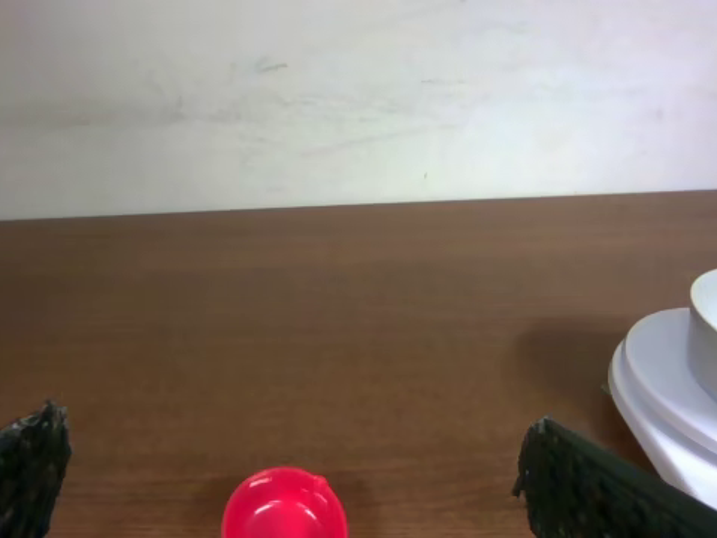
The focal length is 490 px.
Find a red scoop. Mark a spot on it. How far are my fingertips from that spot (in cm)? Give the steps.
Where the fingertips would meet: at (297, 441), depth ~ 9.5 cm
Red scoop: at (283, 505), depth ~ 24.7 cm
Ahead = object depth - fingertip depth = 24.7 - 9.5 = 15.2 cm
Right of the fingertips ~ -0.9 cm
Down from the fingertips ~ 8.7 cm
Distance = sqrt(ahead**2 + right**2 + down**2) = sqrt(15.2**2 + (-0.9)**2 + 8.7**2) = 17.5 cm
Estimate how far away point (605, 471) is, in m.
0.07
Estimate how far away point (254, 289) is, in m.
0.46
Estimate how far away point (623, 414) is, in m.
0.29
